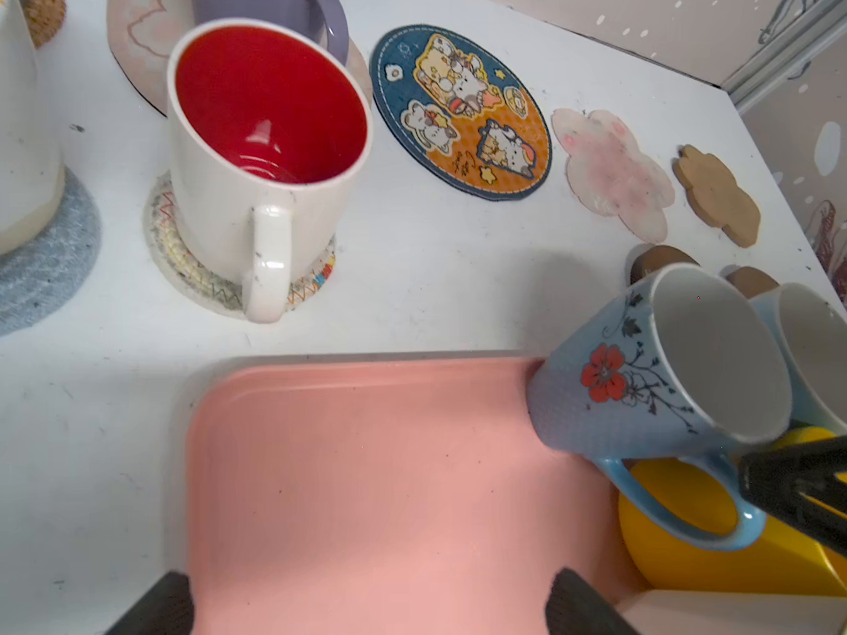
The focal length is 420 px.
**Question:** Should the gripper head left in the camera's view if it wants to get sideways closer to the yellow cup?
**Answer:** No

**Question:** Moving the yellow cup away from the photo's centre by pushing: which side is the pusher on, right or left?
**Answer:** Left

